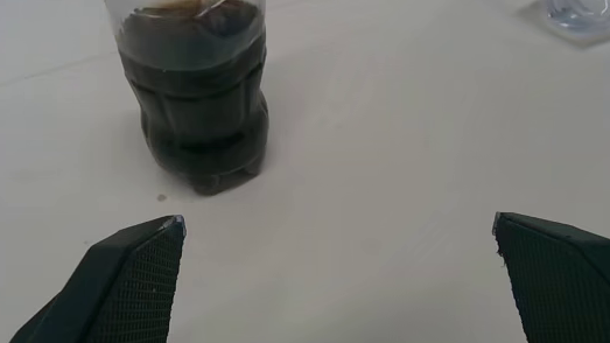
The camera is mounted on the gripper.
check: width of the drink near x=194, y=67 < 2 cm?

No.

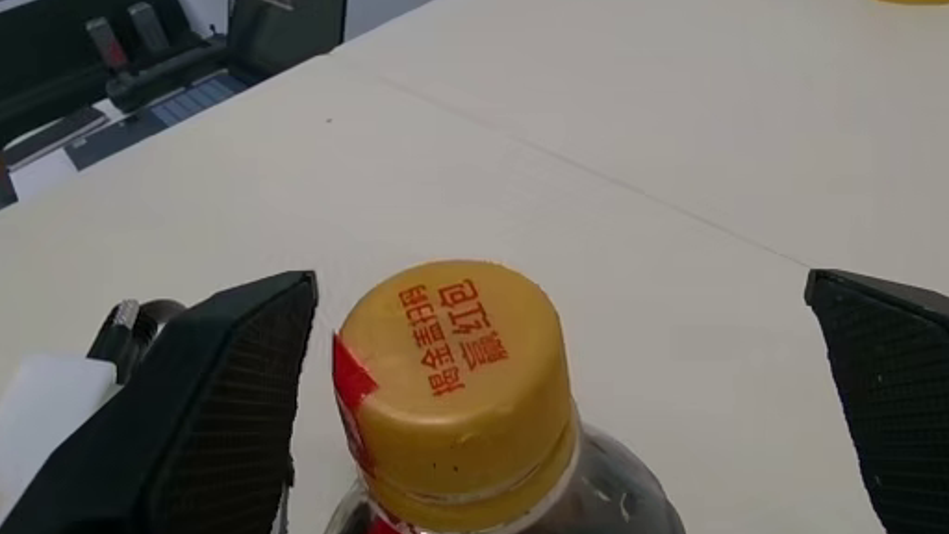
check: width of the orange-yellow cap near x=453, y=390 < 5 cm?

Yes.

